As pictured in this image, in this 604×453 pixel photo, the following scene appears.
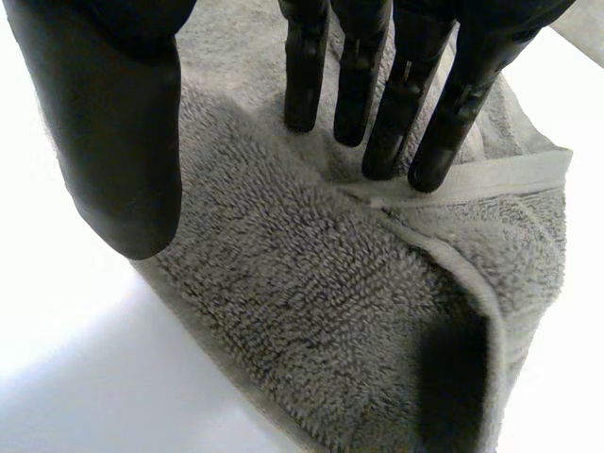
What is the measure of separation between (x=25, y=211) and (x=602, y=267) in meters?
0.514

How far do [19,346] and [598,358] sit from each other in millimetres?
453

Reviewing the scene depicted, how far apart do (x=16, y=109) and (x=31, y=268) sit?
13.9 centimetres

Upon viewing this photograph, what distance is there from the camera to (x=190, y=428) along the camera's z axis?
9.41 inches

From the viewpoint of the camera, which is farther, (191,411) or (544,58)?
(544,58)

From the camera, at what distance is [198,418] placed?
0.243 meters

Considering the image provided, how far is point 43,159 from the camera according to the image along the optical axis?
0.953ft

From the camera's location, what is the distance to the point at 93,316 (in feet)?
0.833

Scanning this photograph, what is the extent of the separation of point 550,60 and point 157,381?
2.105 feet

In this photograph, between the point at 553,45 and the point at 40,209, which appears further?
the point at 553,45

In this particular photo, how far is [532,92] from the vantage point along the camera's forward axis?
1.579 ft

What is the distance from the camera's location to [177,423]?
0.784ft

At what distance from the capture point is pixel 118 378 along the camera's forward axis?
0.794ft

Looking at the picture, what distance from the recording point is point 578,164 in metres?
0.433

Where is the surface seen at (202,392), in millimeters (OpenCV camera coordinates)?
(-65, 114, 249)

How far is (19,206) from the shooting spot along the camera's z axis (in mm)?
273

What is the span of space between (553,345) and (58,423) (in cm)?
38.4

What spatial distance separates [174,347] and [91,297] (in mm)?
68

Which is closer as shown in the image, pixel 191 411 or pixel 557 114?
pixel 191 411

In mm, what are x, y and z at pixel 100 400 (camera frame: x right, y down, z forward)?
(-127, 113, 235)

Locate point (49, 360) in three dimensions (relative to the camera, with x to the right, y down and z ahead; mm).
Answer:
(-161, 89, 238)
